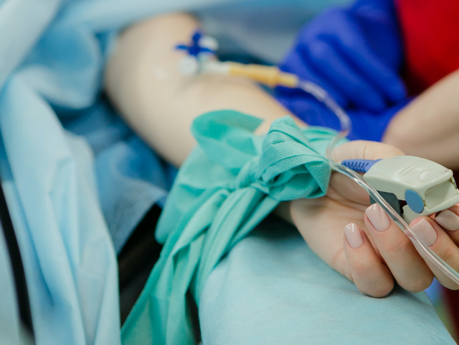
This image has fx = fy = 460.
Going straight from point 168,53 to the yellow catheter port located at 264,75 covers 8.8 centimeters.
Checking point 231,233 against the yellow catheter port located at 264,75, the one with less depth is point 231,233.
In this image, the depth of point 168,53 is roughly 39.1 centimeters.
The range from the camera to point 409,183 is 17.9 centimeters.
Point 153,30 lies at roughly 41.0 centimeters from the camera.
